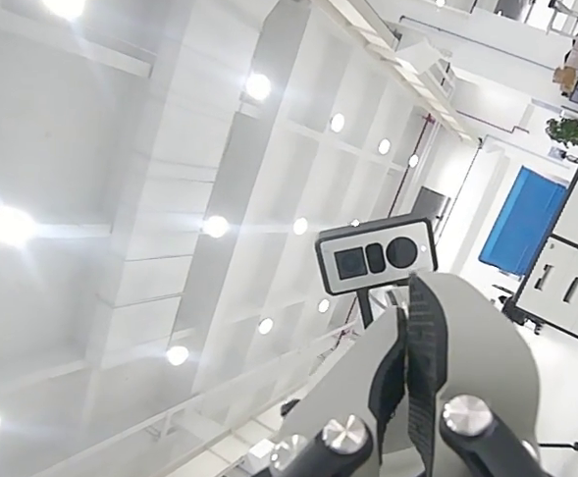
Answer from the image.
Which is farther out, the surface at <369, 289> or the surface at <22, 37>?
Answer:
The surface at <22, 37>
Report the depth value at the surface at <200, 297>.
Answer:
18.3 feet
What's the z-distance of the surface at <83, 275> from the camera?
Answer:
14.5 feet
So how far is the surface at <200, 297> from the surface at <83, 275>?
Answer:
4.7 feet
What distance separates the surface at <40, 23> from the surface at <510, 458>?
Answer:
12.4 feet
